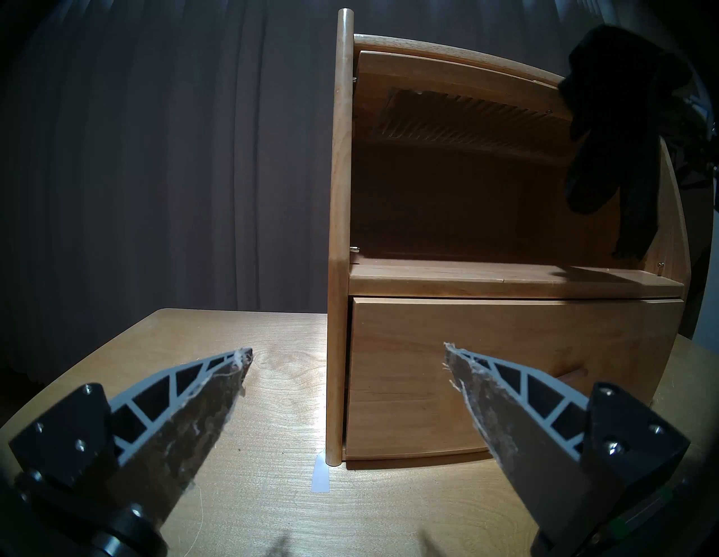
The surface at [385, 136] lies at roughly 361 mm from the camera.
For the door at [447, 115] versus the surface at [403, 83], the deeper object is the door at [447, 115].
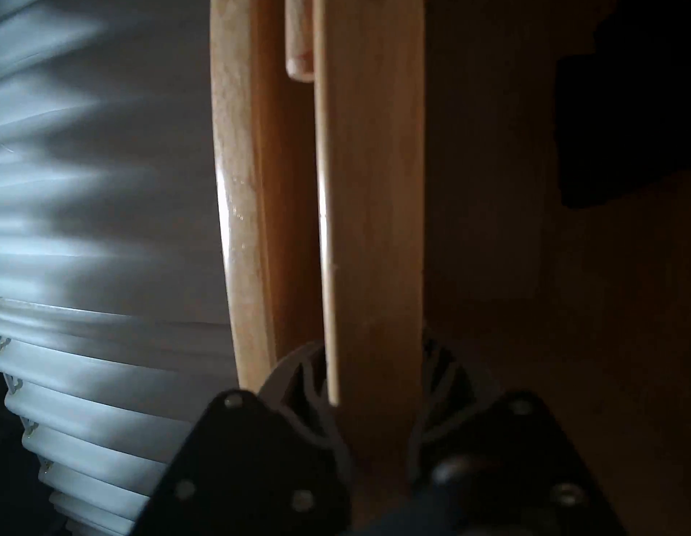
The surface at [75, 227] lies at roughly 1073 mm from the camera.
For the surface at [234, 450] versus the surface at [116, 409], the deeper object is the surface at [116, 409].
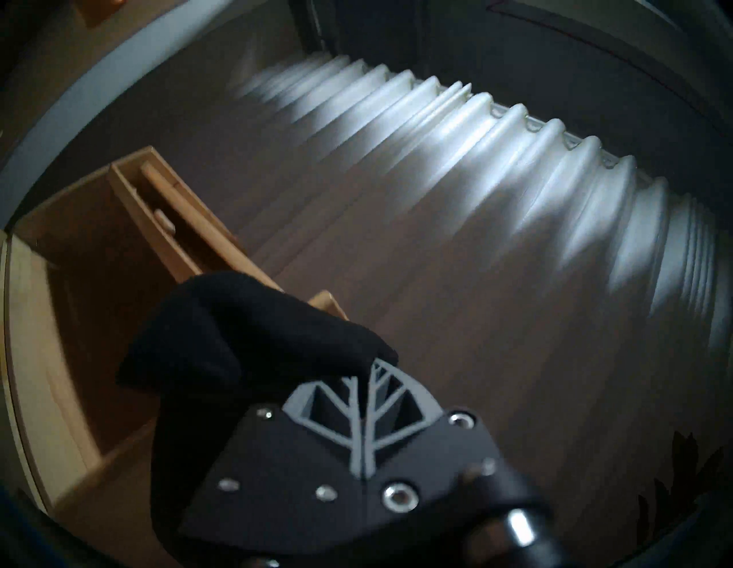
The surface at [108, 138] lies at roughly 1560 mm from the camera.
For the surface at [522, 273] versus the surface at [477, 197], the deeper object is the surface at [477, 197].
